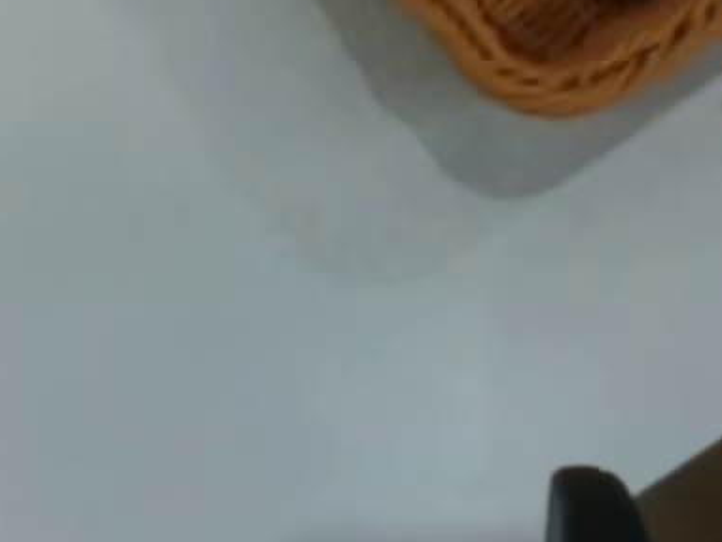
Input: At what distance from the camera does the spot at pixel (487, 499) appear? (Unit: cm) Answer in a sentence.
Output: The range from the camera to the spot at pixel (487, 499) is 40.1 centimeters.
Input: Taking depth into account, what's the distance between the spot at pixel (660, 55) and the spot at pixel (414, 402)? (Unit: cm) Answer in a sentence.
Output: The estimated distance from the spot at pixel (414, 402) to the spot at pixel (660, 55) is 14.5 centimeters.
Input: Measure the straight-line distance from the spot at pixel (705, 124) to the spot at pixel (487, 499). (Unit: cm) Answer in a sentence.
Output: The spot at pixel (487, 499) lies at a distance from the spot at pixel (705, 124) of about 16.3 centimeters.
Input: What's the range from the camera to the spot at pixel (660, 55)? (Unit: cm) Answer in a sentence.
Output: The distance between the lens and the spot at pixel (660, 55) is 35.0 centimeters.
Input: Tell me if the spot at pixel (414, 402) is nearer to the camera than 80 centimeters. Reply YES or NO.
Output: YES.
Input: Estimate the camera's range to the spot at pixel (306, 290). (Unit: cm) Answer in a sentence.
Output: The camera sees the spot at pixel (306, 290) at a depth of 42.0 centimeters.
